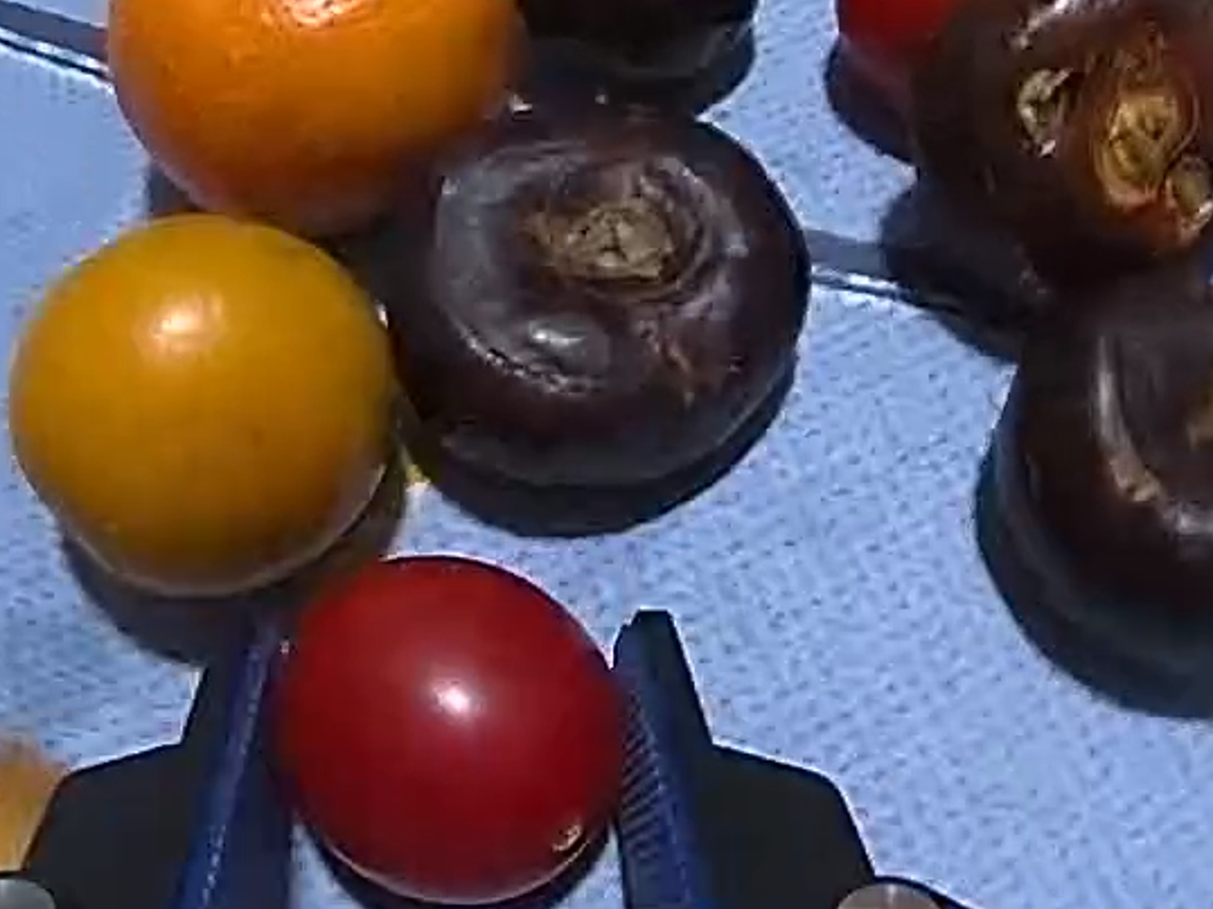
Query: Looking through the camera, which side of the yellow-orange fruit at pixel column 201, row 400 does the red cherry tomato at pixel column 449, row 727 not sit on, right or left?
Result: left
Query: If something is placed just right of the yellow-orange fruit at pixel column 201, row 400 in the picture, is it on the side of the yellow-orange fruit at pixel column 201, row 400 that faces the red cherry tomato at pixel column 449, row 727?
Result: yes
